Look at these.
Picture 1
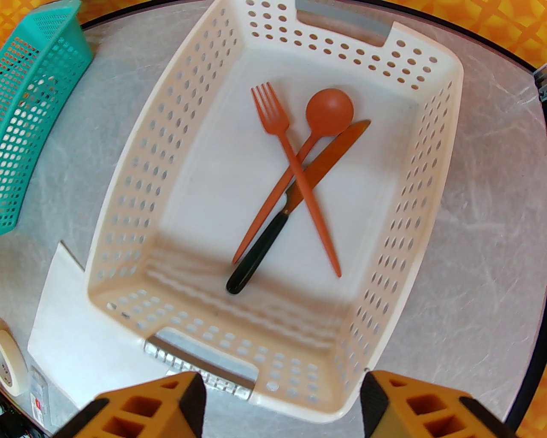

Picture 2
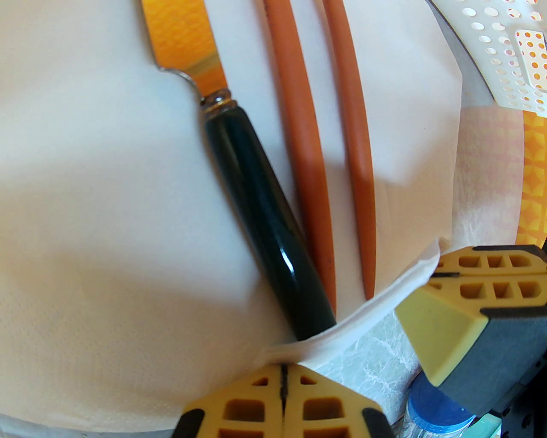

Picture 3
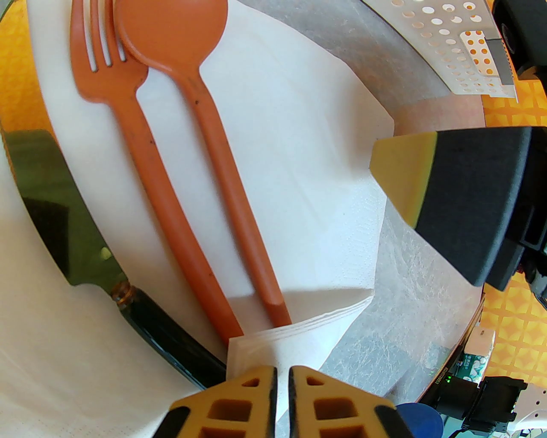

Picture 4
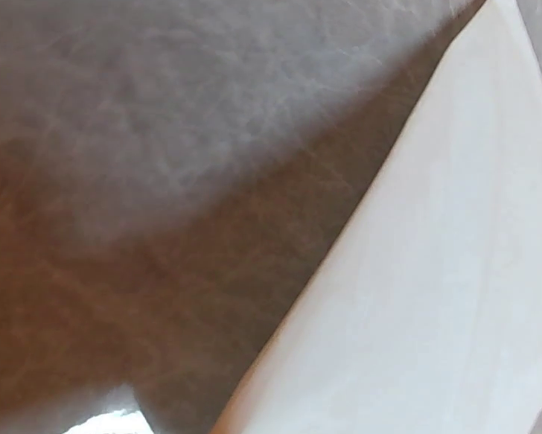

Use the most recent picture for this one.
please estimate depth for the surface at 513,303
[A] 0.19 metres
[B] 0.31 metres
[A] 0.19 metres

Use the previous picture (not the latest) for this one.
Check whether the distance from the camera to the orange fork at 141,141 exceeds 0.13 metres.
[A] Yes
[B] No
[B] No

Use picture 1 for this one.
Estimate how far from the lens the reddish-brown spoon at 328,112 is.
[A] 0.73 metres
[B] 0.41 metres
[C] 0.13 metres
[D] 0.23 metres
[D] 0.23 metres

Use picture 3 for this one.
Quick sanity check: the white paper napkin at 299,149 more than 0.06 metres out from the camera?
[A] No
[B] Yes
[B] Yes

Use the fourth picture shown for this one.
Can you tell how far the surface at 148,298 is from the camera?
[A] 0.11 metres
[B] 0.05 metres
[A] 0.11 metres

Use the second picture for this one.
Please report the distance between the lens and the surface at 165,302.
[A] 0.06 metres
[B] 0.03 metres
[A] 0.06 metres

